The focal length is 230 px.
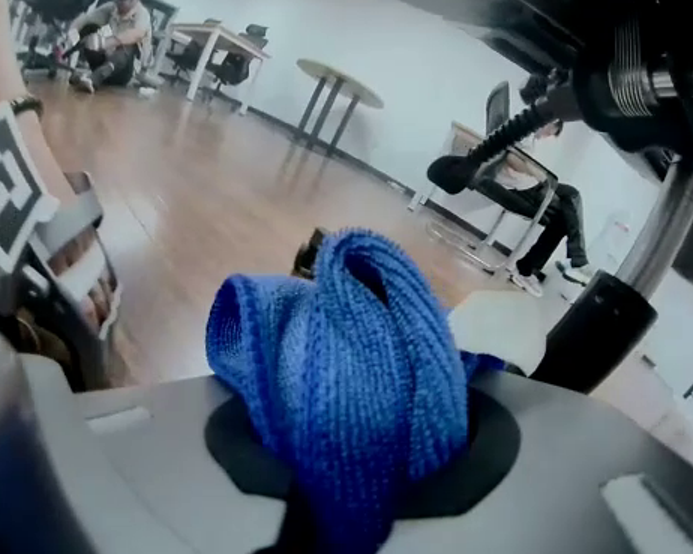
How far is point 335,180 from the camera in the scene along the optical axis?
1276mm

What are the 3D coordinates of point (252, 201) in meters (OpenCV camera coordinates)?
(-0.254, -0.193, 0.565)

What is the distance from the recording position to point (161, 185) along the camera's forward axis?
41.5 centimetres

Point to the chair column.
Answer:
(596, 332)

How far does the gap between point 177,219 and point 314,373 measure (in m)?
0.444

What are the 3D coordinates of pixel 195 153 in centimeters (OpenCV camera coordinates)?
(-54.8, -41.1, 65.6)

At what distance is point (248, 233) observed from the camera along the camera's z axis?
1.451 feet

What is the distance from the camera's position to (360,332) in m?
0.071

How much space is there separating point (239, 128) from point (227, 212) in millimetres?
1365

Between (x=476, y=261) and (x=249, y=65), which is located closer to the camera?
(x=476, y=261)

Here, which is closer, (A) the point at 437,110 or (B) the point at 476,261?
(B) the point at 476,261

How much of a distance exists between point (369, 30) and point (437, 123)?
4.690ft

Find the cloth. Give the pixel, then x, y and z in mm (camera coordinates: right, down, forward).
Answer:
(342, 362), at (-1, 26, 68)

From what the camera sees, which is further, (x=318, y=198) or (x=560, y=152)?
(x=560, y=152)

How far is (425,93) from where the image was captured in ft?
6.176

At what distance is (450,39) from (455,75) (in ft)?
1.548

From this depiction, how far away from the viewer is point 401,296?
0.243 feet

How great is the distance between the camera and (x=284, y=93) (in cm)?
220.1

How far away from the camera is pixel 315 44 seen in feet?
6.164
